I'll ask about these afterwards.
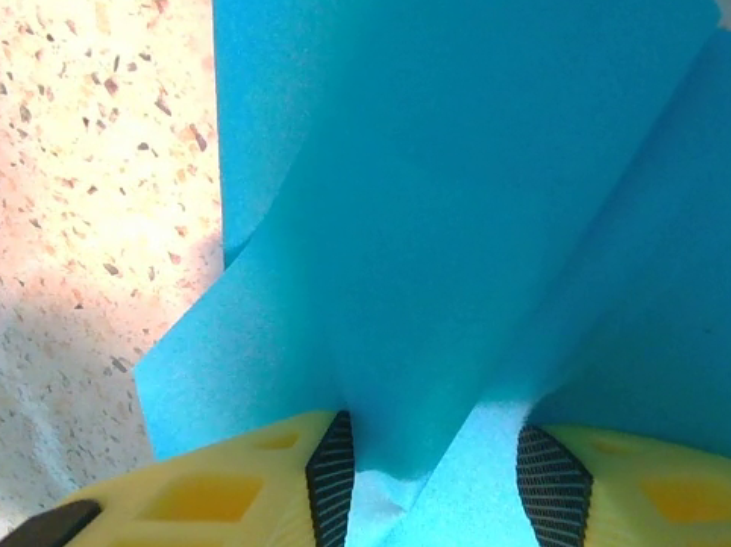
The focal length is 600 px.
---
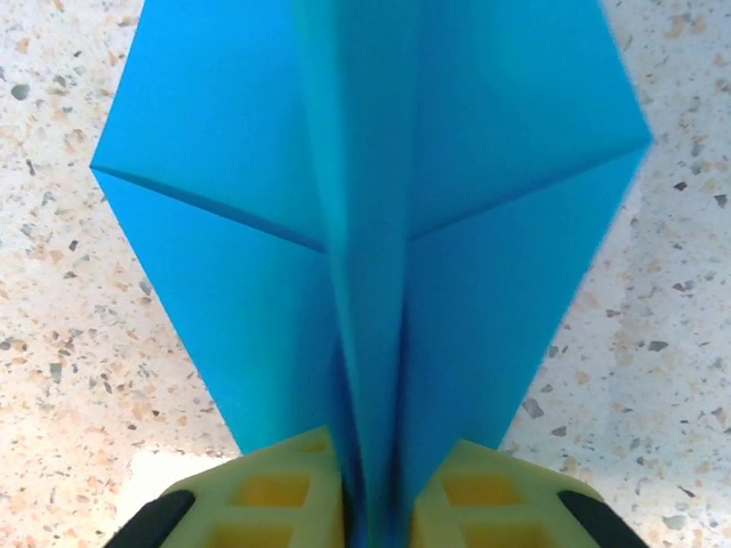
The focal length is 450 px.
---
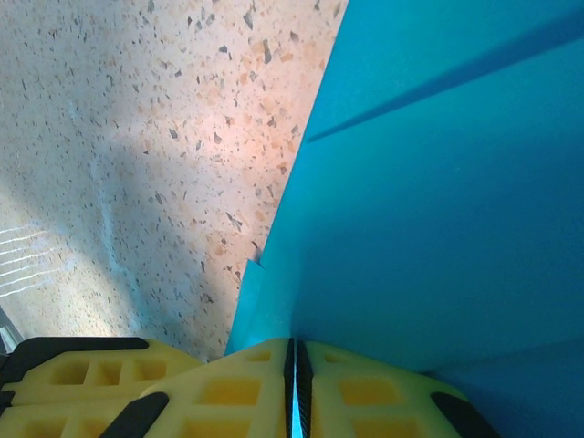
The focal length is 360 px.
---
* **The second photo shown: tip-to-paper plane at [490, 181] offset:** Right 2.1 cm; up 5.2 cm; forward 1.4 cm
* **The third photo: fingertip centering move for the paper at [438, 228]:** Right 2.3 cm; up 4.5 cm
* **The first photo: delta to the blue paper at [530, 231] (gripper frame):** Right 0.9 cm; up 3.9 cm; back 0.4 cm
